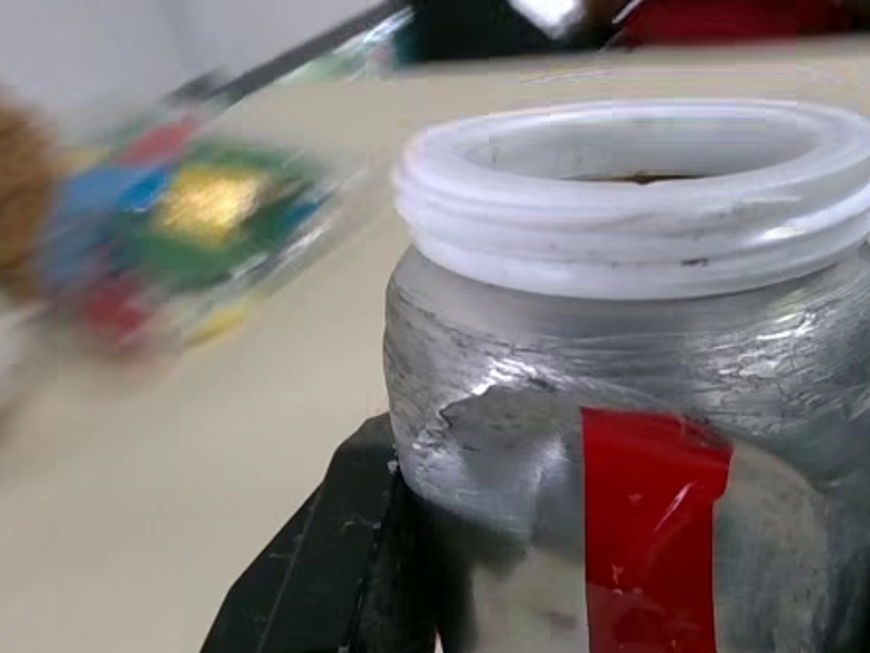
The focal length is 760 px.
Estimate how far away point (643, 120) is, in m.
0.08
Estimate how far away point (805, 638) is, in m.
0.07
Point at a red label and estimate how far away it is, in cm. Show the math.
Location: (653, 555)
Endpoints: (588, 616), (713, 616)
Apparent span = 713 - 588 = 125 px
Physical span ~ 1.1 cm
Distance = focal length * physical span / apparent span = 760 * 1.1 / 125 = 6.7 cm
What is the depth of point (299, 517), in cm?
7.0
